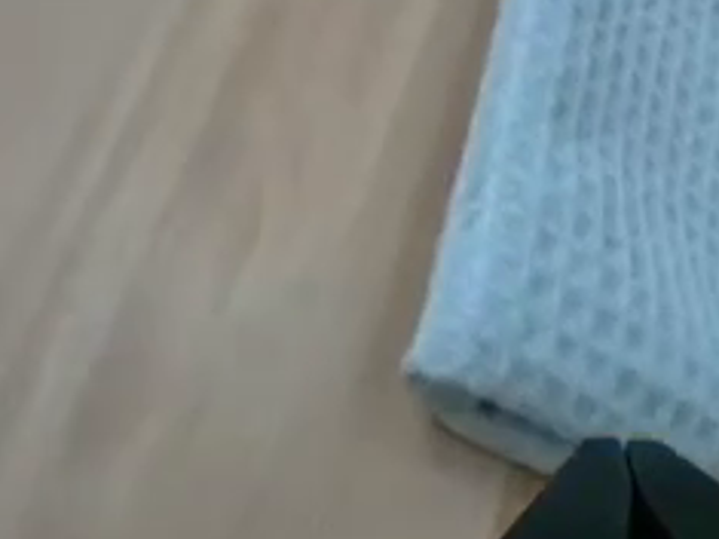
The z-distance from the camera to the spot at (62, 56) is 0.16 m.
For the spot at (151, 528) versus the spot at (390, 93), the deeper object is the spot at (390, 93).
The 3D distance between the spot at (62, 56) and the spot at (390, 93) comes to 0.06 m.
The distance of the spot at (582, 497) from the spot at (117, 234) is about 0.09 m.
